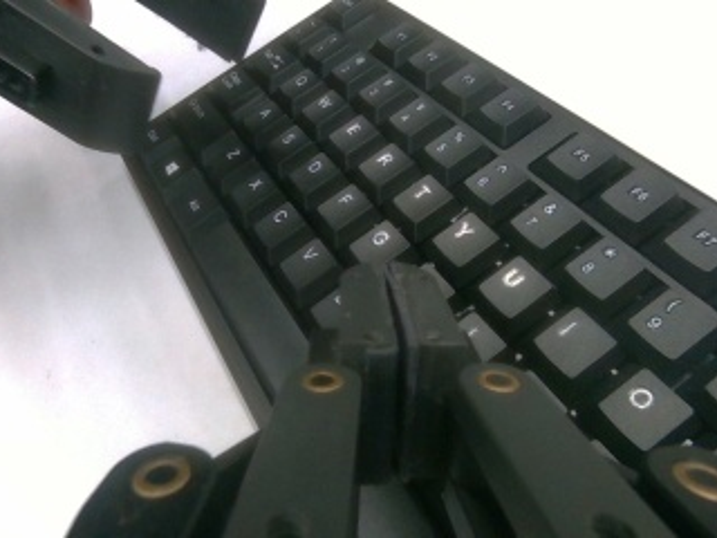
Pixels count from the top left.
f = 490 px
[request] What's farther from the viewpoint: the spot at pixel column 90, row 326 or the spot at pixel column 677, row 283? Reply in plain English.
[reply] Seen from the camera, of the spot at pixel column 90, row 326 and the spot at pixel column 677, row 283 the further one is the spot at pixel column 90, row 326.
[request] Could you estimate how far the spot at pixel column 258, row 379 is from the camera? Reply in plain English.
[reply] The camera is separated from the spot at pixel column 258, row 379 by 13.2 cm.
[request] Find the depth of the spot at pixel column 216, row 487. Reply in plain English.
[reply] From the viewpoint of this photo, the spot at pixel column 216, row 487 is 5.4 cm away.
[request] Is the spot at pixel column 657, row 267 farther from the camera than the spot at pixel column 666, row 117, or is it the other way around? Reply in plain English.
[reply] From the camera's viewpoint, the farther of the spot at pixel column 657, row 267 and the spot at pixel column 666, row 117 is the spot at pixel column 666, row 117.
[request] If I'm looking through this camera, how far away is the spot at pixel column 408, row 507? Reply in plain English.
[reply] The scene depth at the spot at pixel column 408, row 507 is 9.5 cm.
